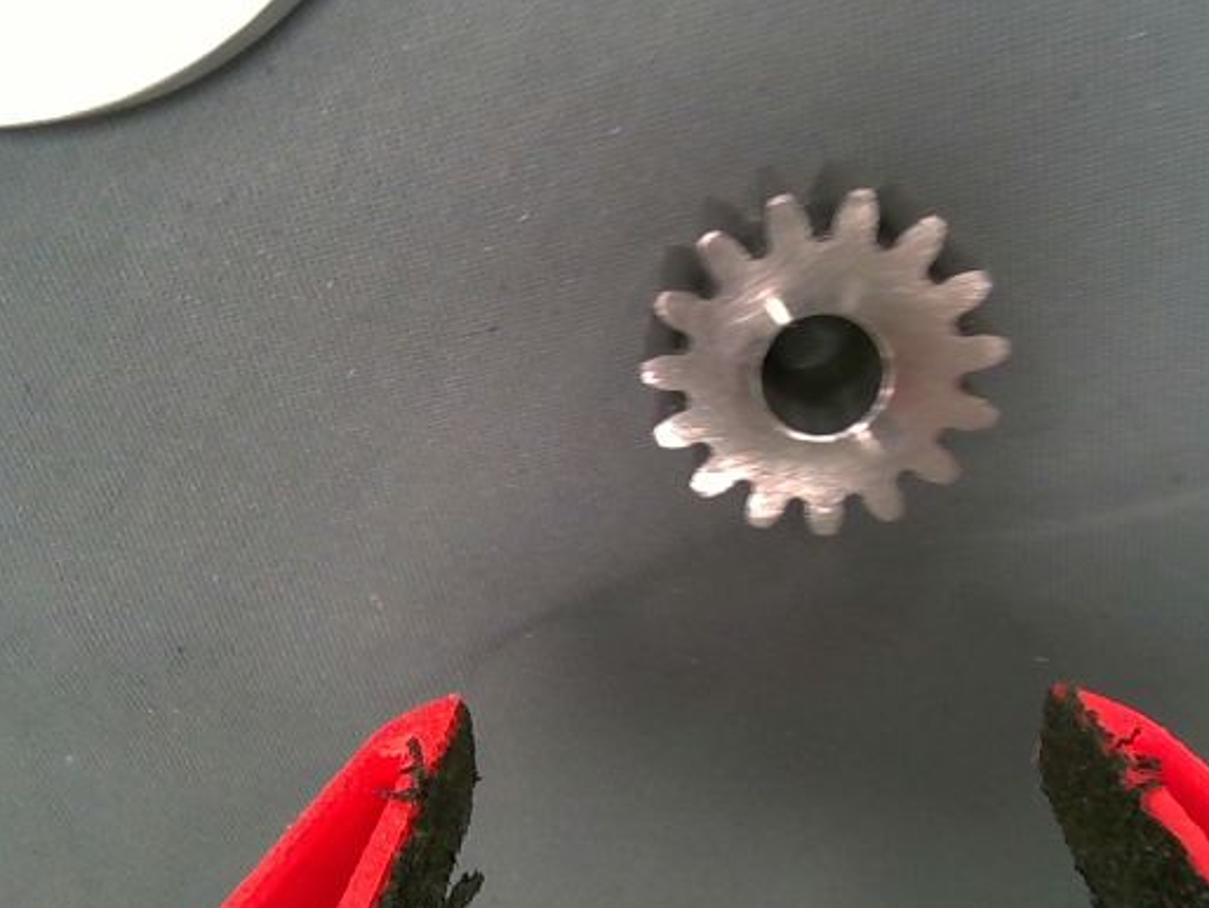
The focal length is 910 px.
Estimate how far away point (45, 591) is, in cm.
14.9
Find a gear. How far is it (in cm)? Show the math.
Pixel: (831, 311)
Edges: (788, 196), (854, 493)
Size in pixels = sqrt((854 - 788)**2 + (493 - 196)**2) = 304 px
True size ~ 3.6 cm
Depth = focal length * true size / size in pixels = 910 * 3.6 / 304 = 10.8 cm
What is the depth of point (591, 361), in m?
0.130
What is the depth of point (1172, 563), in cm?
14.1
